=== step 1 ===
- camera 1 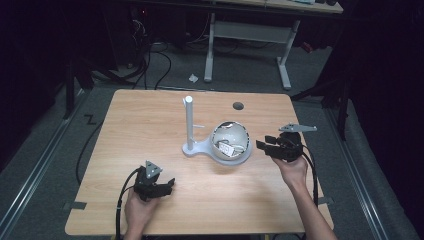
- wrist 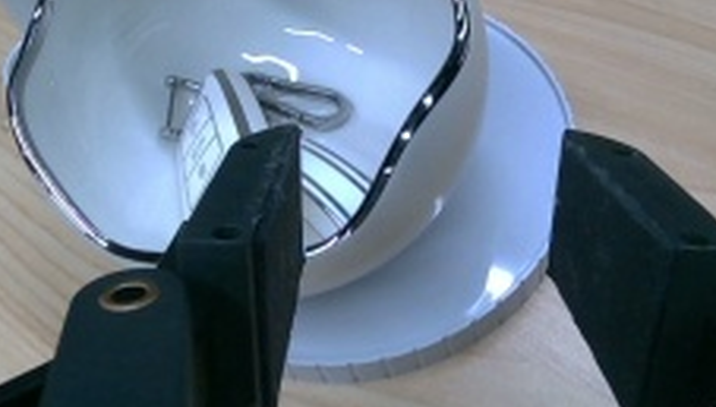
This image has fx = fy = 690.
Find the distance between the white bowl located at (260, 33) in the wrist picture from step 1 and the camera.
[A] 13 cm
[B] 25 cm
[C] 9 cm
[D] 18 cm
[B] 25 cm
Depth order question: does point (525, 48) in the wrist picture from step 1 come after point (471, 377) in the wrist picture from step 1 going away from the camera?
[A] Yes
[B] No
[A] Yes
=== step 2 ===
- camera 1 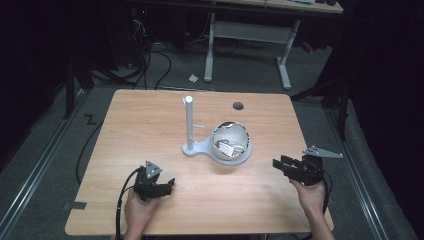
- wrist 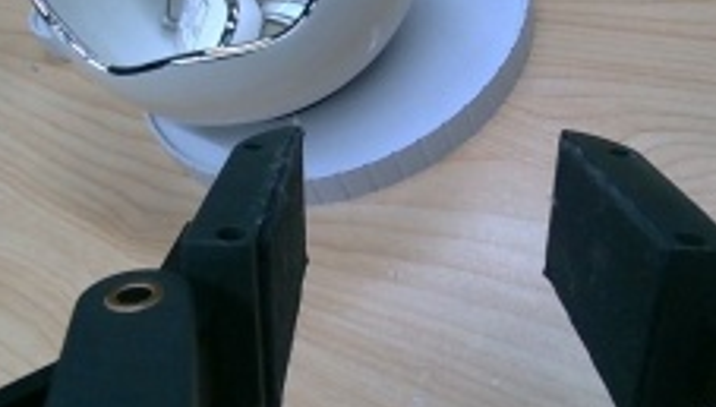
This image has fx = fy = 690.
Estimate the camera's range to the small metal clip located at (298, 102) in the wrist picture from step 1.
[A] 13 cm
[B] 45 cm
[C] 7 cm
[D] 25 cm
[D] 25 cm
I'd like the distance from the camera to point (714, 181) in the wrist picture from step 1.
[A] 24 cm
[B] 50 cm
[A] 24 cm
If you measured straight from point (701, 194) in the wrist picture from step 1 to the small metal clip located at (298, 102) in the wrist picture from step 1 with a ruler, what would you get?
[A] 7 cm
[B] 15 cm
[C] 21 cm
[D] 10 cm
[B] 15 cm
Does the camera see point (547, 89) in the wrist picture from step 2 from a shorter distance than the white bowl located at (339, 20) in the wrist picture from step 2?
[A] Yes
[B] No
[B] No
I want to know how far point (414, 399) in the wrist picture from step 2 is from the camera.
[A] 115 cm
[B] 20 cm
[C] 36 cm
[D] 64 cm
[B] 20 cm
